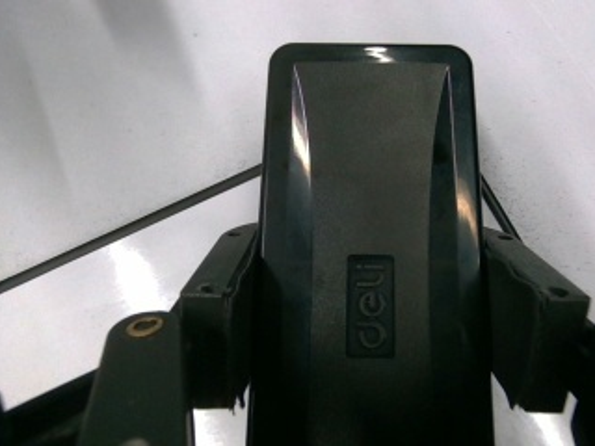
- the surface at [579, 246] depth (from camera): 0.12 metres.
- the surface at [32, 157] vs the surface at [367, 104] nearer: The surface at [367, 104].
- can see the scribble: No.
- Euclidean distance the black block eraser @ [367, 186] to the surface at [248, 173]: 0.05 metres.
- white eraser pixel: White eraser not visible.
